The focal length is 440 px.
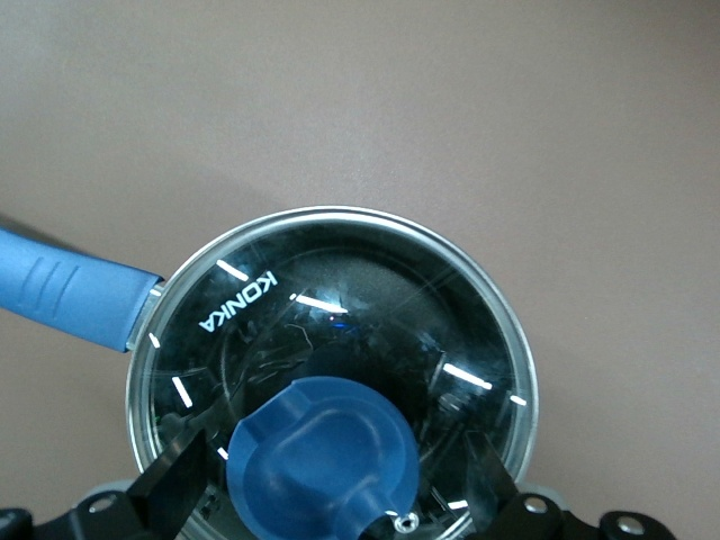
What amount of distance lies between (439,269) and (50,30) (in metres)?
0.277

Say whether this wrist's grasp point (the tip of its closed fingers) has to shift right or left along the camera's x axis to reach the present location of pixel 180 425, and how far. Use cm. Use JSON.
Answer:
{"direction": "left", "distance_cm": 6.9}

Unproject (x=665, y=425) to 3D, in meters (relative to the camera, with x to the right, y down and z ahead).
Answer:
(0.189, 0.094, 0.270)

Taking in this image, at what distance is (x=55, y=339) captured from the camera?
0.885 ft

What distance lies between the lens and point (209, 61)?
263mm

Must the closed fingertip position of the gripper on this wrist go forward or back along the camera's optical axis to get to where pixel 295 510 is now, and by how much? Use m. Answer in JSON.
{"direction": "back", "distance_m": 0.027}

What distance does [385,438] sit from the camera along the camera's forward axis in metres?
0.138

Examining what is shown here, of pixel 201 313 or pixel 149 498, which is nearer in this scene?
pixel 149 498

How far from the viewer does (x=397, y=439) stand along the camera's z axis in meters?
0.138

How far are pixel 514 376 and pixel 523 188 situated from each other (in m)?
0.130

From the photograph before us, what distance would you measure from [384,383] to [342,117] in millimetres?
165

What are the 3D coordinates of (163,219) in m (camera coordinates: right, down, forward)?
(-0.123, -0.034, 0.266)

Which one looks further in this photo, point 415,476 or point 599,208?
point 599,208

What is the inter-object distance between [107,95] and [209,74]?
6.4 centimetres

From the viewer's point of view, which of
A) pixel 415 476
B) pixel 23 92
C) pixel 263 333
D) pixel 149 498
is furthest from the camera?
pixel 23 92

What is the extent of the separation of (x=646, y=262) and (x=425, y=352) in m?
0.174

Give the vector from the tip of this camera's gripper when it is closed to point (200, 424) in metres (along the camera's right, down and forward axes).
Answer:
(-0.059, 0.001, 0.020)

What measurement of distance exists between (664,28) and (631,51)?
0.90 inches

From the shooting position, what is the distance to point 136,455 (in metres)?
0.185

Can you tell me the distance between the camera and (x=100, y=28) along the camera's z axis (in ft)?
0.861

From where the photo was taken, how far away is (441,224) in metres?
0.266

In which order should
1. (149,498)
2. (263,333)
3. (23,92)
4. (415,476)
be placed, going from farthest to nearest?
(23,92) → (263,333) → (415,476) → (149,498)

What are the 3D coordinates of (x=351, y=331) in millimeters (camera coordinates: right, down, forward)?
(-5, 23, 181)

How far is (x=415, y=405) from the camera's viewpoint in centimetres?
18.0

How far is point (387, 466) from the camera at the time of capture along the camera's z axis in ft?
0.453

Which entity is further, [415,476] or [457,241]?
[457,241]

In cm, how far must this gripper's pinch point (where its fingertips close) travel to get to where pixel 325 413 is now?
3.2
